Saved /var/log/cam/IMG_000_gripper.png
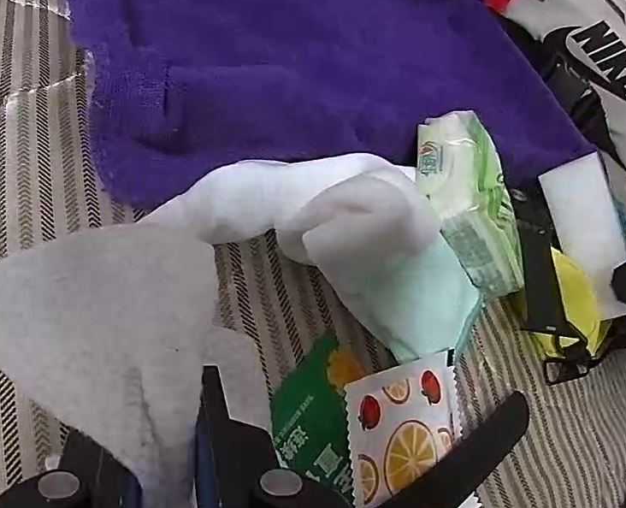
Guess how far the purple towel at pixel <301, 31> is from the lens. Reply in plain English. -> Approximately 28.0 centimetres.
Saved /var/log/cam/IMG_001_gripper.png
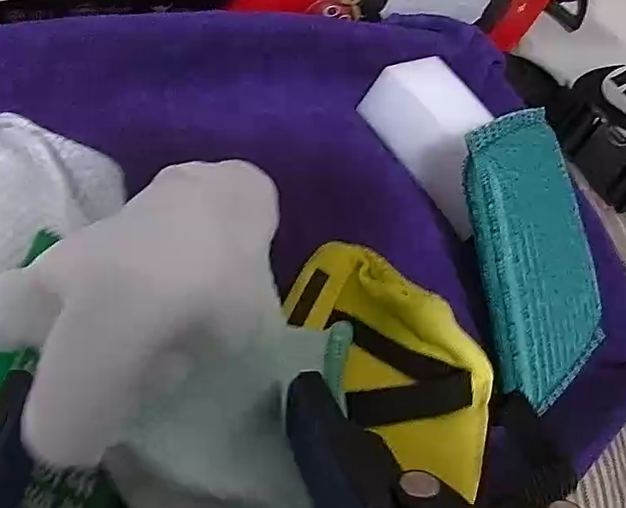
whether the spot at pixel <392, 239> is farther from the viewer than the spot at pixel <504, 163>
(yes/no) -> Yes
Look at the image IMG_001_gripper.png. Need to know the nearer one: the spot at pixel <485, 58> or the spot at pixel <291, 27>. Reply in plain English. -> Looks like the spot at pixel <291, 27>.
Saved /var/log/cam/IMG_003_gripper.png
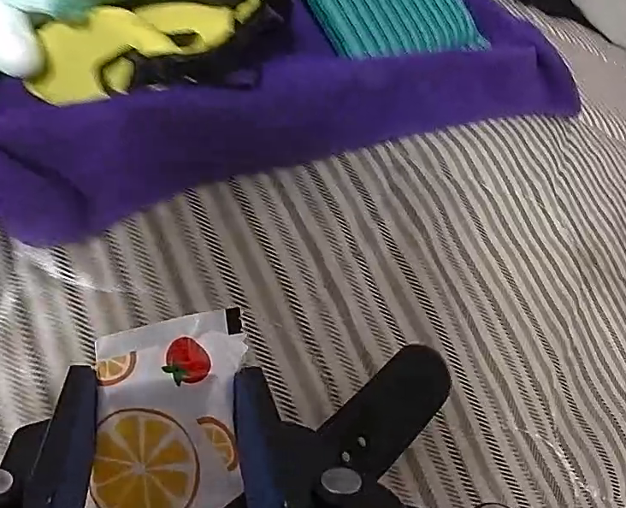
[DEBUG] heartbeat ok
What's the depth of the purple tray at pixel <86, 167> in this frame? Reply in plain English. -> Somewhere near 13.7 centimetres.
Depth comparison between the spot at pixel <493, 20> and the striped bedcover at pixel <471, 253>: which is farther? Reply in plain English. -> Looks like the spot at pixel <493, 20>.
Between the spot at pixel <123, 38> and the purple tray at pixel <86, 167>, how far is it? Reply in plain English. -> That's roughly 4.1 centimetres.
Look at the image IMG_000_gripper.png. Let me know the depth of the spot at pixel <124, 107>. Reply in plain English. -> I'd say 14.6 centimetres.
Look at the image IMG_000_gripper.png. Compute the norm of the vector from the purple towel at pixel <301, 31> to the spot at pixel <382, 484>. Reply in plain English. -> 23.5 centimetres or so.
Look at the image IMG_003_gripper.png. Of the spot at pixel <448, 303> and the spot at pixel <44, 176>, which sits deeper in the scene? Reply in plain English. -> The spot at pixel <448, 303>, I'd say.
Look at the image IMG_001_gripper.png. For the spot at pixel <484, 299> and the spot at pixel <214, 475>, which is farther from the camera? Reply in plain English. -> My answer is the spot at pixel <484, 299>.
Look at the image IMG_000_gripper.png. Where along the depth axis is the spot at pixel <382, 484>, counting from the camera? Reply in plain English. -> Close to 15.4 centimetres.
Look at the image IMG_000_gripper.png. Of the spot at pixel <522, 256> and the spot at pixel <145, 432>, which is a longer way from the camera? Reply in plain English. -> Probably the spot at pixel <522, 256>.
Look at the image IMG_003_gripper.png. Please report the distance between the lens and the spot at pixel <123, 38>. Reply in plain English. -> Maybe 14.0 centimetres.
